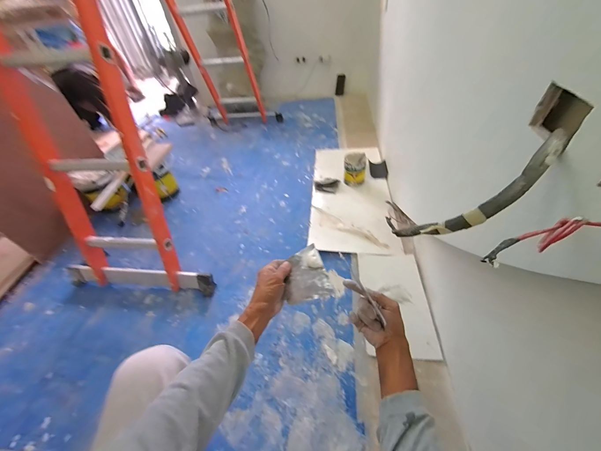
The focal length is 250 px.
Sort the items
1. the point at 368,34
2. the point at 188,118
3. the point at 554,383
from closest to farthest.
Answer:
the point at 554,383 < the point at 368,34 < the point at 188,118

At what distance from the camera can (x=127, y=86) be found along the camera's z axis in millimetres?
2102

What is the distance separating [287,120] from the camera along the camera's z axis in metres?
2.01

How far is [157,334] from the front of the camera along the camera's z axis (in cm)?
83.8

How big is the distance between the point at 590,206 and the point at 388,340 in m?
0.33

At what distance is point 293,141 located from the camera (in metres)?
1.75

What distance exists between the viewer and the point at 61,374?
0.76 metres

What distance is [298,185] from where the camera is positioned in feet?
4.43

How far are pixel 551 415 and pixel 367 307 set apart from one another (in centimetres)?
25.5

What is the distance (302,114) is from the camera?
208.0 cm

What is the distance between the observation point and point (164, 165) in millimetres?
1266

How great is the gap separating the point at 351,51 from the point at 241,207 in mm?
1772

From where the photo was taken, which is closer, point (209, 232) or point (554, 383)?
point (554, 383)

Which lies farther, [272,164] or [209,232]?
[272,164]

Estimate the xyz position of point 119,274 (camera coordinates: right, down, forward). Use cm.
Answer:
(-70.3, 18.9, 97.9)

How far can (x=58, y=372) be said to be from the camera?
766mm

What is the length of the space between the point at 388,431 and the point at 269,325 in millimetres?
508

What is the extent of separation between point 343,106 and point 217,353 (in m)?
2.31

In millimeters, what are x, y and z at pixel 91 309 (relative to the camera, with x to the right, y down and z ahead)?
(-784, 317, 948)

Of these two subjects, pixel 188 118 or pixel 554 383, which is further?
pixel 188 118

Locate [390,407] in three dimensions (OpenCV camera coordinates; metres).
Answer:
(0.133, 0.269, 0.374)

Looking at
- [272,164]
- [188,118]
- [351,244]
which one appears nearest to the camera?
[351,244]

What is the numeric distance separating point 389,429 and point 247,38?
268.5 cm
